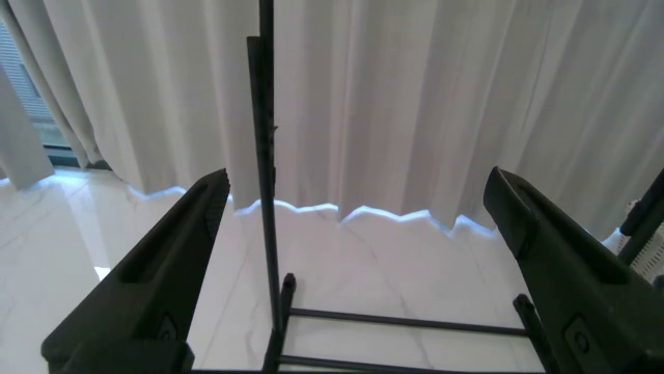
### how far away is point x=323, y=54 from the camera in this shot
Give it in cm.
107cm.

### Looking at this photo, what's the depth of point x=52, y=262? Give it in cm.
106cm.

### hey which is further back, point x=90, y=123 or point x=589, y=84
Point x=90, y=123.

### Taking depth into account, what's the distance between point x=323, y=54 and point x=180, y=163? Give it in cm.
73cm.

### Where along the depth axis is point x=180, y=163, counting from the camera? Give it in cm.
135cm.

